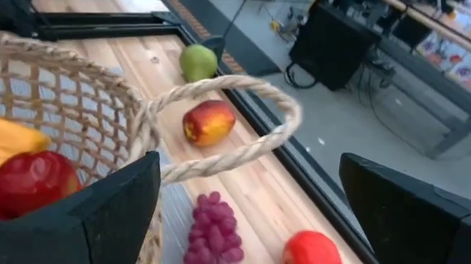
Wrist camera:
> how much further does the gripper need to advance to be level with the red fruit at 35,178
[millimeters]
117 millimeters from the fingertips.
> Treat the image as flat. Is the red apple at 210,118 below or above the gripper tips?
The red apple at 210,118 appears above the gripper tips in the image.
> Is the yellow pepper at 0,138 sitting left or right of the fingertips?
Left, as far as I can tell.
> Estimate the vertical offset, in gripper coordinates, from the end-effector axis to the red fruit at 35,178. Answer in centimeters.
The gripper should go 8.6 centimeters down.
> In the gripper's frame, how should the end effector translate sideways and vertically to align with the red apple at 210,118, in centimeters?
Move 4.4 centimeters left and 10.0 centimeters down.
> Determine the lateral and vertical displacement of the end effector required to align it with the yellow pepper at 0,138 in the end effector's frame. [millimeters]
It's 246 millimeters left and 61 millimeters down.
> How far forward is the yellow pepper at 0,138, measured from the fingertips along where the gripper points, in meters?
0.150 meters more.
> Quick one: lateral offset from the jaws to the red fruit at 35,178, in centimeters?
Best guess: 19.4 centimeters left.
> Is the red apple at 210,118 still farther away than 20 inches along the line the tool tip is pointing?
Nope
